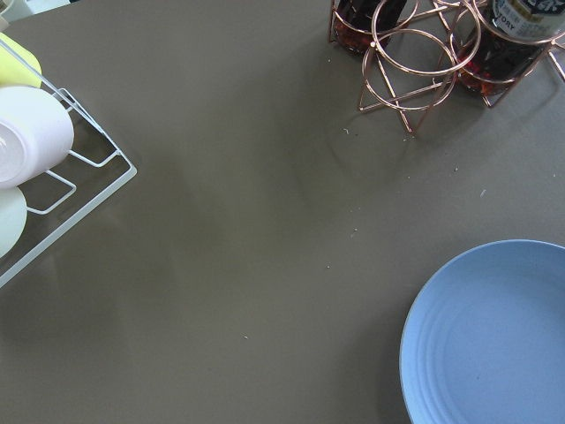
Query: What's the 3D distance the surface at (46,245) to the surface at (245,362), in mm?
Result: About 235 mm apart.
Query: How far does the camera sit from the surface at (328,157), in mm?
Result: 428 mm or so.
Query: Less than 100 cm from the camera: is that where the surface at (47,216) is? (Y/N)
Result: Y.
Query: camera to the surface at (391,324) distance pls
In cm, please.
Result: Approximately 38.7 cm.
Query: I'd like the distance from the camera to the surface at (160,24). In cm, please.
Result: It's 47.5 cm away.
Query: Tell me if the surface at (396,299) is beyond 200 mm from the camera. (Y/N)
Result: Y.
